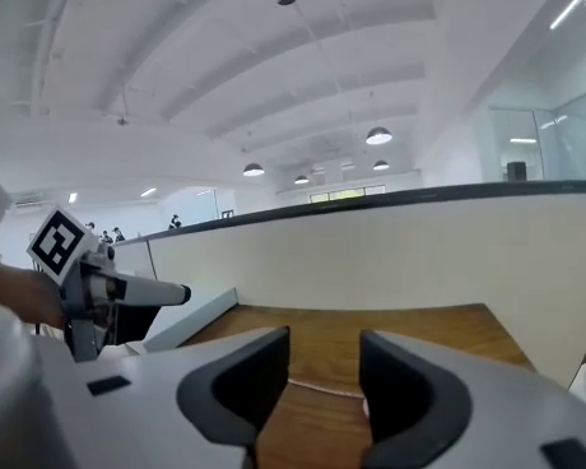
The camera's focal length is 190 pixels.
(1) What's the camera depth reading for the surface at [482, 238]?
Solution: 29.7 centimeters.
(2) Of the surface at [221, 300] and the surface at [271, 100], which is a longer way from the camera?
Solution: The surface at [271, 100].
(3) Determine whether the surface at [503, 293] is positioned at a distance of less than 60 centimeters from the camera. Yes or no?
Solution: Yes.
(4) Tell me if the surface at [242, 161] is farther away than the surface at [195, 134]. Yes or no?
Solution: Yes.
(5) What is the true 3D distance from the surface at [195, 134] to the surface at [271, 100]?
Solution: 216.6 centimeters.
